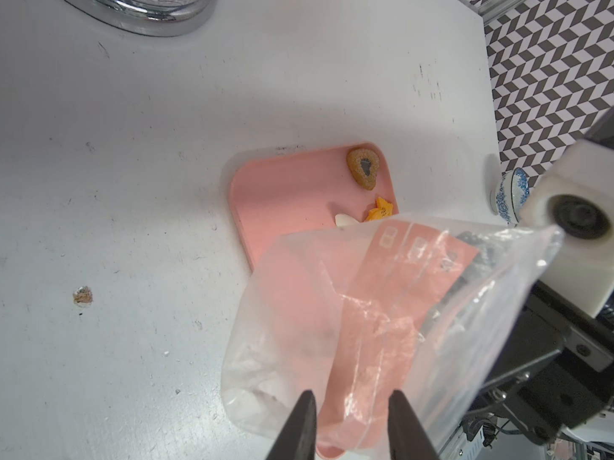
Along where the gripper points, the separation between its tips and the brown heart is 12.2 in.
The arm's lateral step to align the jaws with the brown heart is 1.5 in to the right.
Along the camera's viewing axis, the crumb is 7.8 in out.
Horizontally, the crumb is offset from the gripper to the left.
